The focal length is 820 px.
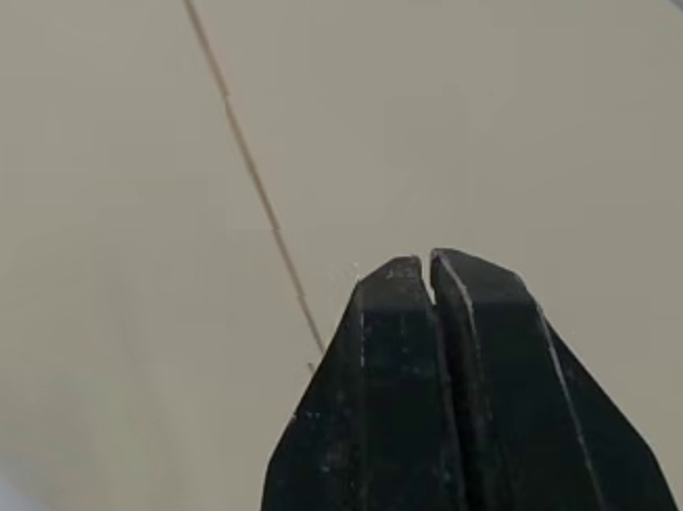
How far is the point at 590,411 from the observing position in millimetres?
68

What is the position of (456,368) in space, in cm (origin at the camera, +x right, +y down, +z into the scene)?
(1.0, 1.0, 7.2)

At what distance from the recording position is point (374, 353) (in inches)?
2.83

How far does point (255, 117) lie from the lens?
0.44 meters

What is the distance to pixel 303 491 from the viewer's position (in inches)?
2.49

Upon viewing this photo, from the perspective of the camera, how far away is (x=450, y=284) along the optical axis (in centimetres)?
8.2

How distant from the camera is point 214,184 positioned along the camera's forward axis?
1.298 ft

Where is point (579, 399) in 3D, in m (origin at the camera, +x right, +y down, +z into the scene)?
(0.020, 0.012, 0.069)

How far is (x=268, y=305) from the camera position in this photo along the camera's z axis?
352mm

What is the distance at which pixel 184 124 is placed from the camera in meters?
0.42

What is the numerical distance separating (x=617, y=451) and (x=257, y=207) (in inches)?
13.20

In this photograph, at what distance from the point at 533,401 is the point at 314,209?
1.095 feet

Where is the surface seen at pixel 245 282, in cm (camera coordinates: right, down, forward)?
(-4.2, 1.1, 35.9)

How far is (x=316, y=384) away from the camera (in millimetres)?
72

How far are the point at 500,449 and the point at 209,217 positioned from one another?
1.072 feet

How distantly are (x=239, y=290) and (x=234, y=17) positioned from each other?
0.23 m
